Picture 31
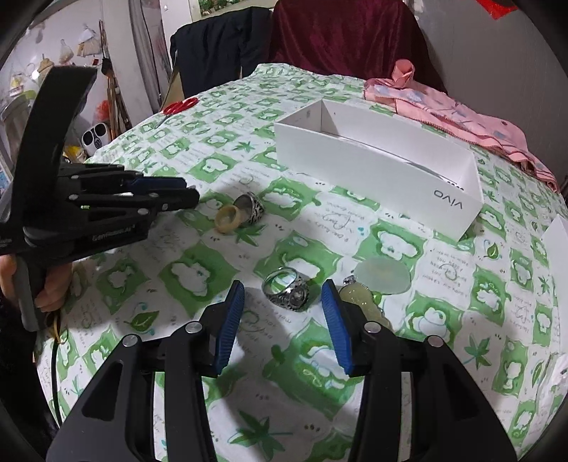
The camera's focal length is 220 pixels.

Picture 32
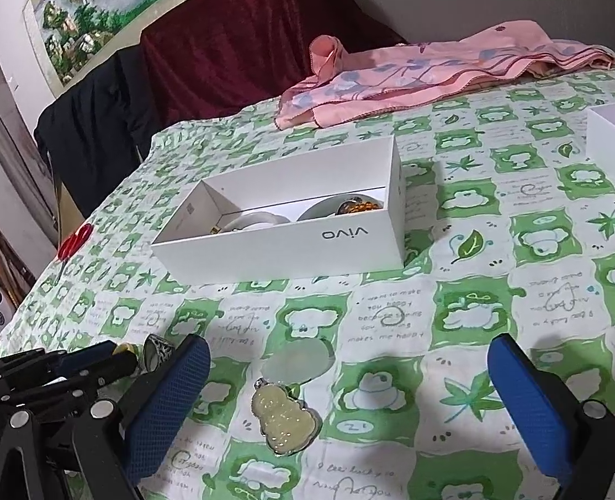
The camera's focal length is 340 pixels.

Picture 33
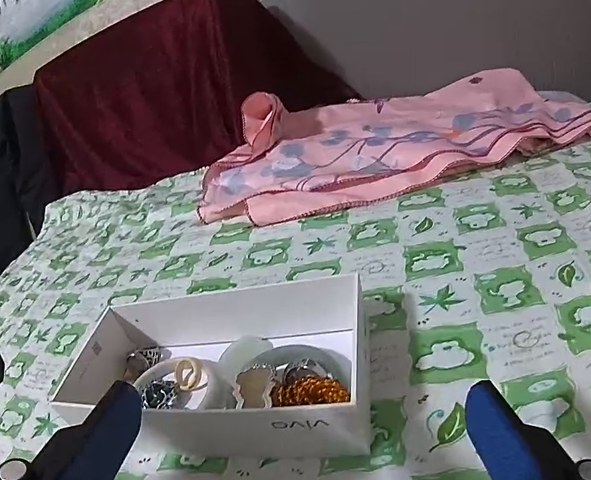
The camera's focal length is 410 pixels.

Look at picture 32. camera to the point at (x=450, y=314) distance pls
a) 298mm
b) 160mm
b)

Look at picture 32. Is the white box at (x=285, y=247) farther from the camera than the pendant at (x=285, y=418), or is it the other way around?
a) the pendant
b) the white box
b)

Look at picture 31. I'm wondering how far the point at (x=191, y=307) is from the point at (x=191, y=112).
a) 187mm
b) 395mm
b)

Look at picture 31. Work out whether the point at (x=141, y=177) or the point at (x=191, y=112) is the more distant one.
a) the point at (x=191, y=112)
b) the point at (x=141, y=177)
a)

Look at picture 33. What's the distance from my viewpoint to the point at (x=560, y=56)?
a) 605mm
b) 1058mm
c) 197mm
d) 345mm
a)

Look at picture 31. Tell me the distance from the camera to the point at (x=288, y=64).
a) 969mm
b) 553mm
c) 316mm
b)

